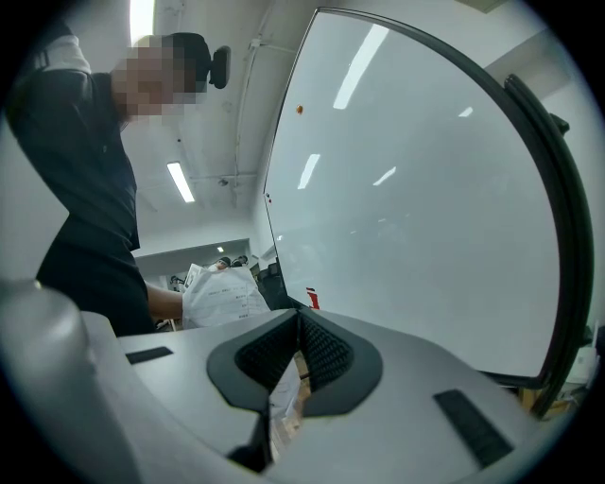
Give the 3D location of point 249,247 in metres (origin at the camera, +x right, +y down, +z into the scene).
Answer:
(-1.759, 0.214, 4.514)

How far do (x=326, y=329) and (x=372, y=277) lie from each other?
232 mm

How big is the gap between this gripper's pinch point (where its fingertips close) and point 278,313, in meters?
0.014

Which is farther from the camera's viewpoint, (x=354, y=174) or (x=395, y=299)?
(x=354, y=174)

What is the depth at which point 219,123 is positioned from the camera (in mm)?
1622

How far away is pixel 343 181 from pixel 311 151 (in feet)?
0.568

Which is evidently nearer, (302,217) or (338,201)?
(338,201)

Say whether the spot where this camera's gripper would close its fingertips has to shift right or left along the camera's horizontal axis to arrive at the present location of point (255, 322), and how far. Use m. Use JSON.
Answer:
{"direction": "left", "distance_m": 0.023}

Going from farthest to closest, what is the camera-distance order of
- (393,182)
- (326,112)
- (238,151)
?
1. (238,151)
2. (326,112)
3. (393,182)

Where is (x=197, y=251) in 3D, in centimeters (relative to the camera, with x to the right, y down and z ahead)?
(-336.4, 35.9, 394.5)

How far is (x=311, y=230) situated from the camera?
0.491m

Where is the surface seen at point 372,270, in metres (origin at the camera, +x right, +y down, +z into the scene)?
(0.141, 0.061, 0.268)

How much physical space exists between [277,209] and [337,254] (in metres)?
0.596

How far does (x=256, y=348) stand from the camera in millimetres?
64

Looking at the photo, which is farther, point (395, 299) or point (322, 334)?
point (395, 299)

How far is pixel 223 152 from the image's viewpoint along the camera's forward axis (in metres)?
2.175

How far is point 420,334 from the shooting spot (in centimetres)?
17.4

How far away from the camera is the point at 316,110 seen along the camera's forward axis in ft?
0.995

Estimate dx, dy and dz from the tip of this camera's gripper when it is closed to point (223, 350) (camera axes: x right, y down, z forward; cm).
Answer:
(-3.0, -0.2, -5.4)

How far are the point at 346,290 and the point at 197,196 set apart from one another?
397.6 centimetres

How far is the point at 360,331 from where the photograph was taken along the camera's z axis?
0.235ft

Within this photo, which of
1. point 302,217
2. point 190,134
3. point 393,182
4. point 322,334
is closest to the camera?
point 322,334

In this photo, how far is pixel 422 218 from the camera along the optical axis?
16.5 cm

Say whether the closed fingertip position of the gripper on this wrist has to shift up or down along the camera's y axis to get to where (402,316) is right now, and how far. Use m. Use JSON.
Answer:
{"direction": "down", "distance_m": 0.084}

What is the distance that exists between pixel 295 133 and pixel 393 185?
0.430 metres

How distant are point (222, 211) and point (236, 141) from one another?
96.06 inches

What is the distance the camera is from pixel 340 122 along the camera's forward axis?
0.253m
